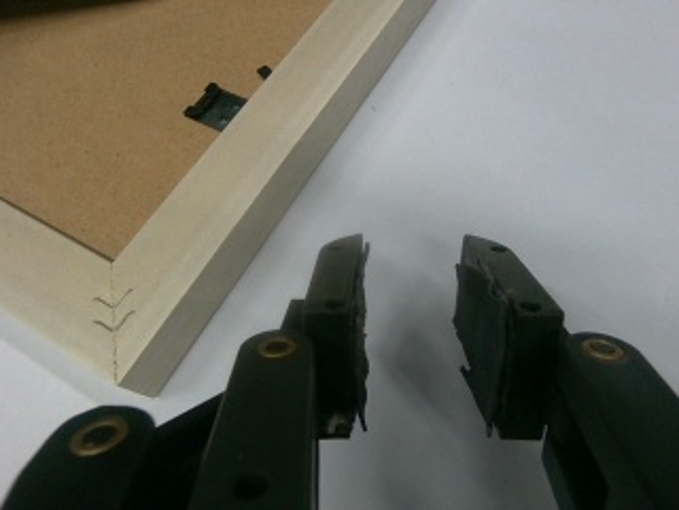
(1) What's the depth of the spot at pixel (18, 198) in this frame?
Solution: It's 14.8 centimetres away.
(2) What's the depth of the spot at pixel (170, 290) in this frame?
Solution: It's 11.7 centimetres away.
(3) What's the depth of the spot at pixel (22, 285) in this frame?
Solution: It's 12.3 centimetres away.
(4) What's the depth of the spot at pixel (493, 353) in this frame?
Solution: It's 7.8 centimetres away.
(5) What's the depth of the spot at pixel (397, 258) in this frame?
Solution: It's 13.4 centimetres away.
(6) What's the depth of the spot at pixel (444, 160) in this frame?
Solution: It's 14.7 centimetres away.
